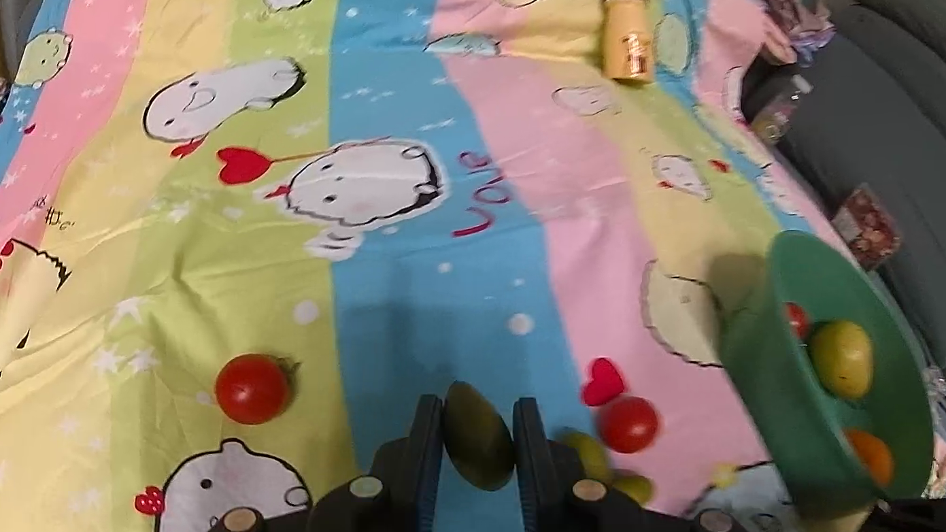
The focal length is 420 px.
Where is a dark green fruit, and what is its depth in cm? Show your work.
Position in the image: (475, 432)
Endpoints: (450, 386), (500, 487)
Size in the image = √((500 - 450)² + (487 - 386)²) = 113 px
True size ≈ 3.3 cm
Distance = focal length × true size / size in the image = 420 × 3.3 / 113 = 12.3 cm
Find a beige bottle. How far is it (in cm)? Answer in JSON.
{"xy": [626, 36], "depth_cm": 44.2}
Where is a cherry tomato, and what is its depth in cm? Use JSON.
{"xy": [800, 316], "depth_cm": 25.9}
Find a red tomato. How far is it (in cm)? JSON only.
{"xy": [252, 383], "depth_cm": 15.3}
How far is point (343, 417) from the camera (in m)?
0.179
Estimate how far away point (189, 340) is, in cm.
16.0
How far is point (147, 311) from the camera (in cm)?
14.9
